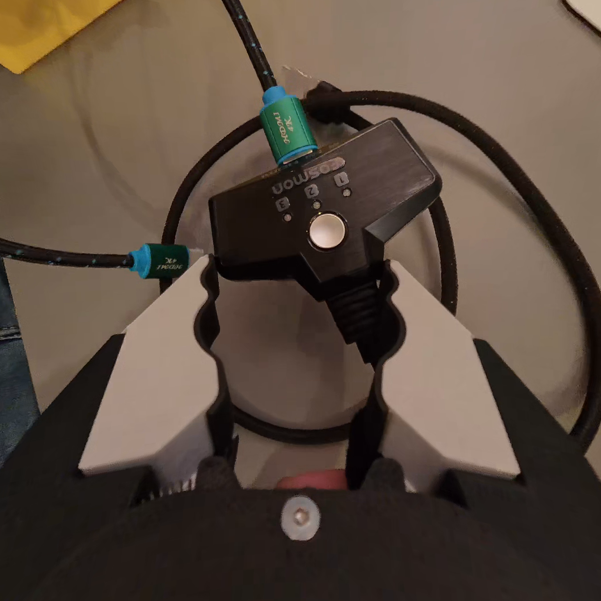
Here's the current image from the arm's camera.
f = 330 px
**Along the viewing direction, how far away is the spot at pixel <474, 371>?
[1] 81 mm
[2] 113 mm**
[1]

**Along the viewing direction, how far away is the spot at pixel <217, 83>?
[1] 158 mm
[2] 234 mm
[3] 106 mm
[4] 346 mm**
[2]

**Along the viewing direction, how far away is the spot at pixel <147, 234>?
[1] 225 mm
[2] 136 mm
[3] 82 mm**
[1]

